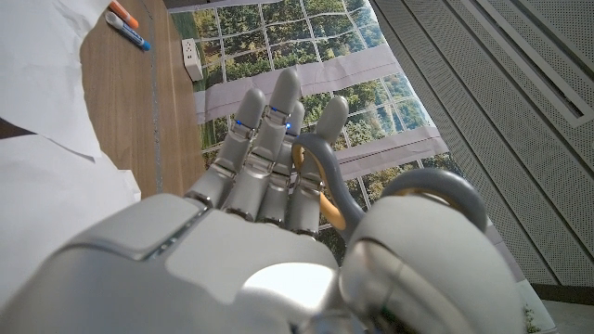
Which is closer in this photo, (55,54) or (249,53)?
(55,54)

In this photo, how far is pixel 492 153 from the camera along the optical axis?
1258 millimetres

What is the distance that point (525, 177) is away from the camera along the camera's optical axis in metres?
1.127

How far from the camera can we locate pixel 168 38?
2.247 ft

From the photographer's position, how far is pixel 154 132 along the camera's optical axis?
436mm

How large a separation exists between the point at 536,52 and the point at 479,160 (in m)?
0.577

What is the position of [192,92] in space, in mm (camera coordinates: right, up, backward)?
(-420, 292, -800)

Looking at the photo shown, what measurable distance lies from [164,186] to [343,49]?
813mm

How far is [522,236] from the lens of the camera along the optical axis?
1202 millimetres

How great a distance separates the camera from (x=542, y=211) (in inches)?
43.00

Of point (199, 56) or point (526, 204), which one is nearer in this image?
point (199, 56)

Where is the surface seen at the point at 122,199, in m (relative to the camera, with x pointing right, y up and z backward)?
(-0.226, -0.031, -0.263)

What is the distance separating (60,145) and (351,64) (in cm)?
85.5

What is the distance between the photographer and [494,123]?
3.983 feet

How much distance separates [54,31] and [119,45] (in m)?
0.156

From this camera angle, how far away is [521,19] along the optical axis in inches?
39.67

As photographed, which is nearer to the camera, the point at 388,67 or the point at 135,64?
the point at 135,64
